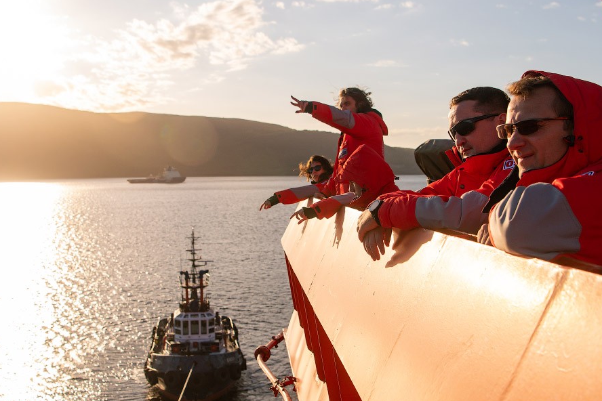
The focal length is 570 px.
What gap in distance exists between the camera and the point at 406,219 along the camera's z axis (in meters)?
3.07

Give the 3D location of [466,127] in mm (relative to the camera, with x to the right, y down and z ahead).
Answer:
(1109, -487, 3815)

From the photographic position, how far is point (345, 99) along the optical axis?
743 centimetres

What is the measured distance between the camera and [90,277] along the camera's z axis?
67.1 metres

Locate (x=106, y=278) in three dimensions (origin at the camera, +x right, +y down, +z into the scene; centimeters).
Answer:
(-2206, 881, 6567)

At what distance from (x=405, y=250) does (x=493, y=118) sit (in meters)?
1.29

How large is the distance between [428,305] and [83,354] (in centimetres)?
4534

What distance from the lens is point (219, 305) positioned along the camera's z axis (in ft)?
172

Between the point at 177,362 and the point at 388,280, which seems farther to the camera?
the point at 177,362

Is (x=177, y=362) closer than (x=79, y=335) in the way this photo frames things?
Yes

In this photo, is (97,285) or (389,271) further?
(97,285)

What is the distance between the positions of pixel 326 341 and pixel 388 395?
3.86 meters

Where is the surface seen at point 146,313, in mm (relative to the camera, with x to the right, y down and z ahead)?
(-13743, 10035, 51281)

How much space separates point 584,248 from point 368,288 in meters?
1.60

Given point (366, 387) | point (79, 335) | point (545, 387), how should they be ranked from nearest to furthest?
point (545, 387) < point (366, 387) < point (79, 335)

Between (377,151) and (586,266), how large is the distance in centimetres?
571

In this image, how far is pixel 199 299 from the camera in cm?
4456

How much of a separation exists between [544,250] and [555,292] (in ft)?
1.45

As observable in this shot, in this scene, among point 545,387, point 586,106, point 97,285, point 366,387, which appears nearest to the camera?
point 545,387

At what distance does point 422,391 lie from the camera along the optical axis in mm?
2220

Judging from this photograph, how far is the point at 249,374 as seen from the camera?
4271cm

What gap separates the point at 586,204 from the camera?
2.08 meters

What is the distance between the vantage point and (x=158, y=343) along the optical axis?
40.7 meters
